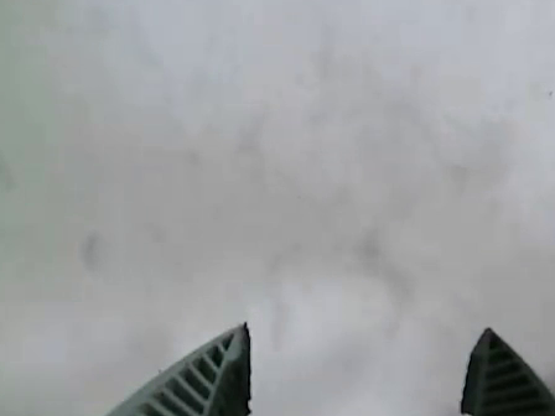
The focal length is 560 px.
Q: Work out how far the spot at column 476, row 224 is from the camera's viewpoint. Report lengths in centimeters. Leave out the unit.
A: 14.8
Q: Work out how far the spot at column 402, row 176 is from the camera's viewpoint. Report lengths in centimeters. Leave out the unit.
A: 14.9
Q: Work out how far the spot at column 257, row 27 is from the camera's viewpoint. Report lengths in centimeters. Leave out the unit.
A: 15.1
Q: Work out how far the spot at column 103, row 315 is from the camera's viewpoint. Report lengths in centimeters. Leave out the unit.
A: 15.4
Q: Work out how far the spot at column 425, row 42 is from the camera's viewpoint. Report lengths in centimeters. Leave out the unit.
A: 14.8
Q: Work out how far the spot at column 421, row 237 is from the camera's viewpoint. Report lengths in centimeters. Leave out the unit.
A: 14.9
